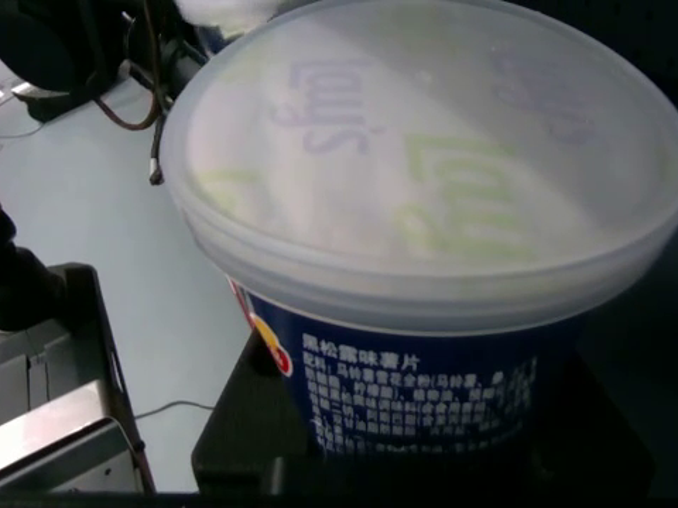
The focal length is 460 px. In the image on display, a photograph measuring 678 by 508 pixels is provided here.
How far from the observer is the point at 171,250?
1813 millimetres

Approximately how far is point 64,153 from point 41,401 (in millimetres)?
2355

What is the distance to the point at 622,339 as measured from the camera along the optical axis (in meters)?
0.268

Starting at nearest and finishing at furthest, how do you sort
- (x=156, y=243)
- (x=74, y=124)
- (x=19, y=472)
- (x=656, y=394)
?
1. (x=656, y=394)
2. (x=19, y=472)
3. (x=156, y=243)
4. (x=74, y=124)

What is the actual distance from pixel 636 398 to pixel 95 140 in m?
2.747

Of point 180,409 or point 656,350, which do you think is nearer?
point 656,350

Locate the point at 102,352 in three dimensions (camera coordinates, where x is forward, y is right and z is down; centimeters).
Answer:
(53.3, -27.0, 11.2)

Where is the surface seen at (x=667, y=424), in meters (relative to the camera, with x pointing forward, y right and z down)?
(0.235, 0.173, 0.090)

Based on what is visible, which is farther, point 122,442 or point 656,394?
point 122,442

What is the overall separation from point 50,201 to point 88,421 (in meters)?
2.079

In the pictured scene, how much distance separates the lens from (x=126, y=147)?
93.48 inches

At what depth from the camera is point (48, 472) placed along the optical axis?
1.503ft

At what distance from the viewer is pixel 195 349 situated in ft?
4.902

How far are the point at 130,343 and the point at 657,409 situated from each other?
1578 millimetres

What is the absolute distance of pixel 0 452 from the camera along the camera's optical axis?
0.462 meters

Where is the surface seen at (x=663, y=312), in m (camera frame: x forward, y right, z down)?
(0.269, 0.195, 0.035)

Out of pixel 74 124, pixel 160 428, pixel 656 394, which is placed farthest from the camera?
pixel 74 124

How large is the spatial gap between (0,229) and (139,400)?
3.339 feet

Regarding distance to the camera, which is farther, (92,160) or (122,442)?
(92,160)

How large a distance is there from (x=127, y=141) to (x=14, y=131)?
861 millimetres

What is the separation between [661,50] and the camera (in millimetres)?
310

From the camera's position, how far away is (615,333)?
0.272 metres

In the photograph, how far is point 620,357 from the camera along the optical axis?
26.2 centimetres
